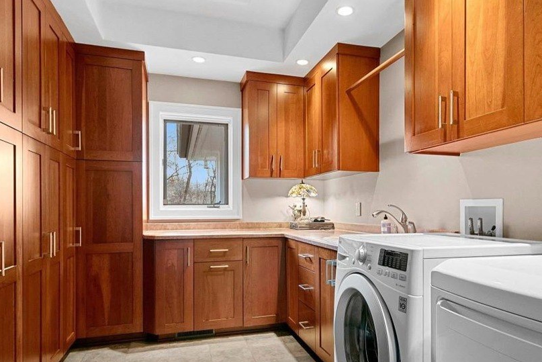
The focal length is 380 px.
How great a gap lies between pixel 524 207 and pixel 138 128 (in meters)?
2.89

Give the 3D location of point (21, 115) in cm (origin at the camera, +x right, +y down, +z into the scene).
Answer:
(-123, -31, 209)

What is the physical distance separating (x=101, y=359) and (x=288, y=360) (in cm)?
137

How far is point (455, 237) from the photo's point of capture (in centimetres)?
171

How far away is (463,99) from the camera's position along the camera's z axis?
5.16ft

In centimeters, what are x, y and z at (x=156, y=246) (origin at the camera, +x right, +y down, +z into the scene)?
(-92, 54, 321)

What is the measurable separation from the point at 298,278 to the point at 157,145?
1906mm

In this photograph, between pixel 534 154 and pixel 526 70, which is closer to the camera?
pixel 526 70

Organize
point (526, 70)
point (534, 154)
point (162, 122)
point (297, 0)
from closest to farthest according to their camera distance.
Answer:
point (526, 70) < point (534, 154) < point (297, 0) < point (162, 122)

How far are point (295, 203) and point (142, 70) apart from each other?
1894 mm

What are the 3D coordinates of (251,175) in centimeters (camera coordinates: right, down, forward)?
(-17, -4, 368)

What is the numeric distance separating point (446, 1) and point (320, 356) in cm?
216

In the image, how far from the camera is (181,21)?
3331mm

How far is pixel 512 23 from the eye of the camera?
4.34 ft

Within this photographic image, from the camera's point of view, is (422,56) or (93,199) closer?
(422,56)

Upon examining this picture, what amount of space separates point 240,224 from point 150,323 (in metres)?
1.26

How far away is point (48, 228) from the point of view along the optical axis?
8.14ft

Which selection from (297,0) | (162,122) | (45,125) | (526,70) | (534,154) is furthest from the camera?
(162,122)

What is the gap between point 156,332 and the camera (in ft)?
10.3

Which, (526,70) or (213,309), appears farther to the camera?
(213,309)

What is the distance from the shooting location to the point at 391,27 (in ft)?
8.81

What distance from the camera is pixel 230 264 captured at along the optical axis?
3.27 m

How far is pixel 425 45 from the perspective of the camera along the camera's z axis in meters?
1.83
